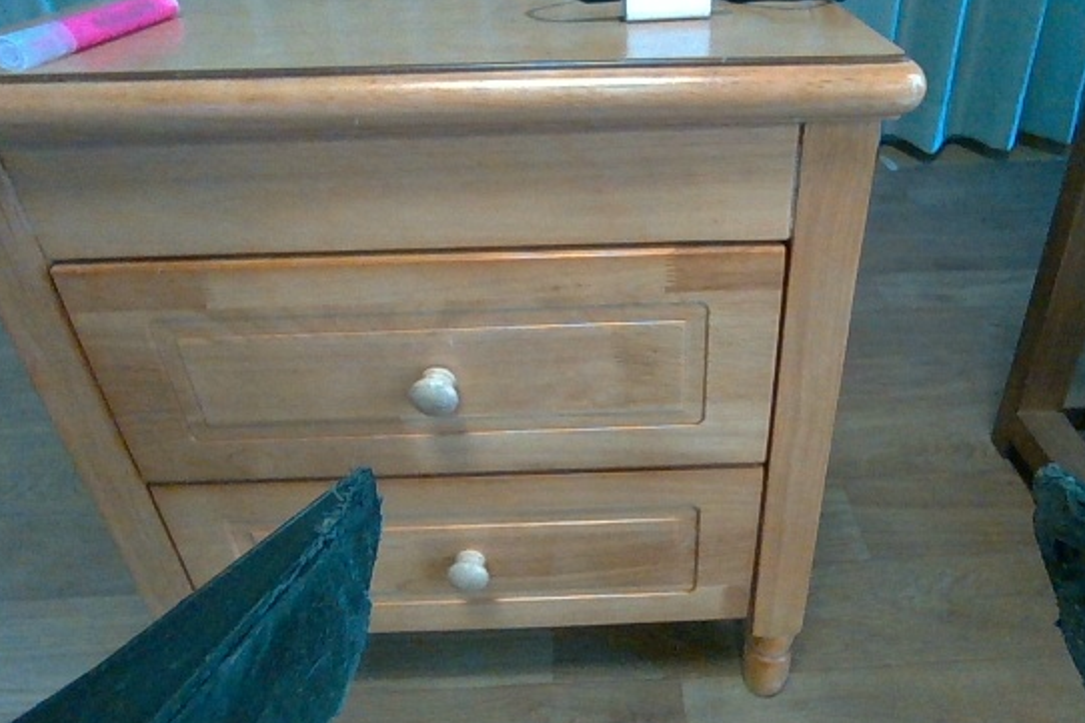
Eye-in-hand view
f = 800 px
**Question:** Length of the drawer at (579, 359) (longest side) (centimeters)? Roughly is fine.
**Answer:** 36 centimetres.

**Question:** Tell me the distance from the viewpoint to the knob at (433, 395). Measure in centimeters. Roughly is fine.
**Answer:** 41 centimetres.

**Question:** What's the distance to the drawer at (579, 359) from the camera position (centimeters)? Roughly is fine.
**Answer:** 43 centimetres.

